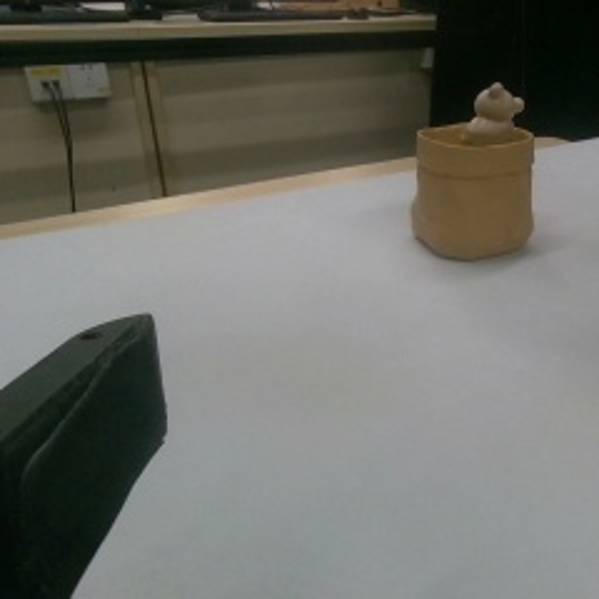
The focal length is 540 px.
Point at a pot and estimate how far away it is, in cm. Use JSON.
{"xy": [472, 193], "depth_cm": 34.3}
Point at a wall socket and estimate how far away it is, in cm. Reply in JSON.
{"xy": [68, 83], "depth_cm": 125.4}
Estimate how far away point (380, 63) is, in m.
1.649
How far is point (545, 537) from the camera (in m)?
0.186
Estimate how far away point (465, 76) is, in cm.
139.3
